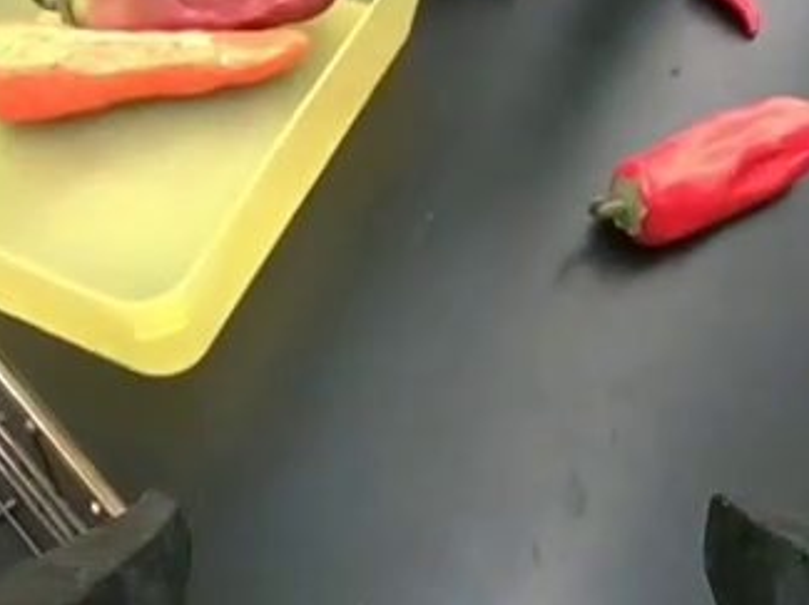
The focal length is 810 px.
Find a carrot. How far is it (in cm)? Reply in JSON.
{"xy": [60, 70], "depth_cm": 34.3}
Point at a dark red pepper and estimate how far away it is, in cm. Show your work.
Location: (730, 163)
Opposite edges: (705, 121), (746, 207)
Span in pixels = sqrt((746 - 705)^2 + (207 - 121)^2) = 95 px
Actual span ≈ 4.1 cm
Distance = focal length * actual span / span in pixels = 810 * 4.1 / 95 = 35.0 cm
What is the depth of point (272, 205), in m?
0.312
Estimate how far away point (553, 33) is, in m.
0.417
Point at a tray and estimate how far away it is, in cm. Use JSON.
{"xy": [100, 225], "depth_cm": 34.4}
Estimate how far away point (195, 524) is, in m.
0.292
